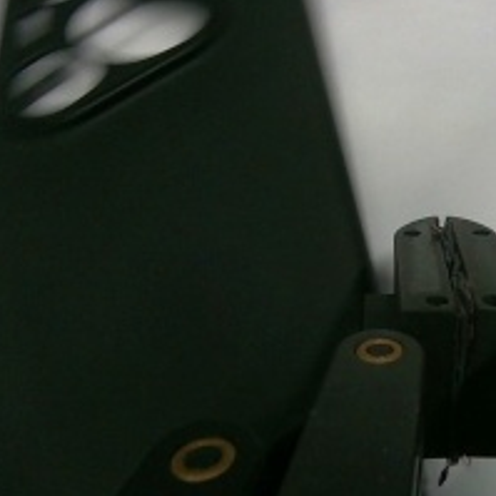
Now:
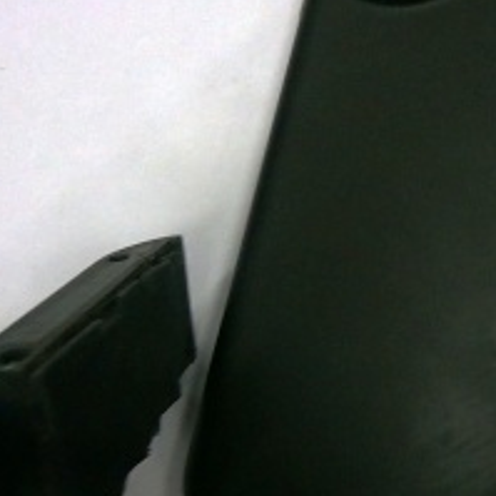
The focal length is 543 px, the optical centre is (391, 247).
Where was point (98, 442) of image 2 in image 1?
on the gripper
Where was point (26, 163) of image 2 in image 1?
out of view
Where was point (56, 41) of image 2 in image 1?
out of view
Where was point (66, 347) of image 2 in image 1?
on the gripper
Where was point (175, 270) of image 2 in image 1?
on the gripper
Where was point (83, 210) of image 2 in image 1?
out of view
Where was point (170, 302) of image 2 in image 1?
on the gripper
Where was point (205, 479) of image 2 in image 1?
out of view
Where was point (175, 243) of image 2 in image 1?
on the gripper
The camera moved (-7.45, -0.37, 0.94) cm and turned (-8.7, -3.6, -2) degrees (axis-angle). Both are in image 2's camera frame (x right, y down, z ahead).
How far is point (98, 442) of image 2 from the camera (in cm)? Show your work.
Same point in image 1: it moves with the camera, so can't triangulate
Depth: about 6.6 cm
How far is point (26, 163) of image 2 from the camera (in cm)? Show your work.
Same point in image 1: out of view, so can't triangulate
Depth: about 10.8 cm
